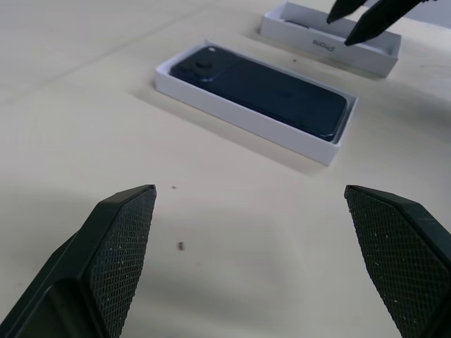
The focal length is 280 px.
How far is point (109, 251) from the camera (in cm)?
6.4
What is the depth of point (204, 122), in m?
0.236
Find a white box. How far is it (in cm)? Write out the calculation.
Location: (240, 116)
Endpoints: (168, 59), (343, 132)
Size in pixels = √((343 - 168)² + (132 - 59)²) = 190 px
Physical size ≈ 16.8 cm
Depth = focal length · physical size / size in pixels = 280 · 16.8 / 190 = 24.8 cm
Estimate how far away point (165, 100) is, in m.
0.252
